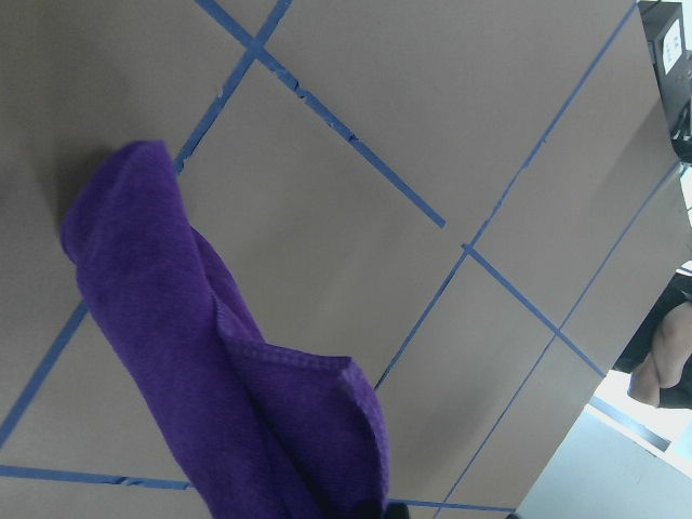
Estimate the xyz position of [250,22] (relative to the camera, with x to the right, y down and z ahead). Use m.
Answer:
(-0.073, -0.183, 0.383)

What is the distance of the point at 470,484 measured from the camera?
102.7 cm

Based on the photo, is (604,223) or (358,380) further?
(604,223)

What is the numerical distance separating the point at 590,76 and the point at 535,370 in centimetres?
55.5

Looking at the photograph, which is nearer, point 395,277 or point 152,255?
point 152,255

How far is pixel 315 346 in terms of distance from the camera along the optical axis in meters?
0.574

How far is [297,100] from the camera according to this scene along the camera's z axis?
1.423 ft

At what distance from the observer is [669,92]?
2.769 feet

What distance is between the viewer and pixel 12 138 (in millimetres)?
323

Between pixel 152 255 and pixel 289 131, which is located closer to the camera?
pixel 152 255

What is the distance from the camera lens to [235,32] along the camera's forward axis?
37.9 cm

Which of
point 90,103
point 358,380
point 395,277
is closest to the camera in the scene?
point 358,380

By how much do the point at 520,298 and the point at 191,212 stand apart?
0.590 m

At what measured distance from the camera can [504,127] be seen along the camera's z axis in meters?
0.618

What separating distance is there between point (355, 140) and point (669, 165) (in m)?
0.785

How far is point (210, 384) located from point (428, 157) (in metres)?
0.395

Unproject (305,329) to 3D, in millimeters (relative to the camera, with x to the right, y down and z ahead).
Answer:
(-45, 74, 554)

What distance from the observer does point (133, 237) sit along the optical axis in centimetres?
31.0

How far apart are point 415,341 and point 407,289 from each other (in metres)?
0.097

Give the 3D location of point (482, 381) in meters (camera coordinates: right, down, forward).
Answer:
(0.234, 0.204, 0.865)

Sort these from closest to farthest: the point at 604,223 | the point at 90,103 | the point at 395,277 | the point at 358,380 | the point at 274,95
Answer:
the point at 358,380 < the point at 90,103 < the point at 274,95 < the point at 395,277 < the point at 604,223

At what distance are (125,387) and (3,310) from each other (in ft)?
0.414

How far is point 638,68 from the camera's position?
2.463 feet
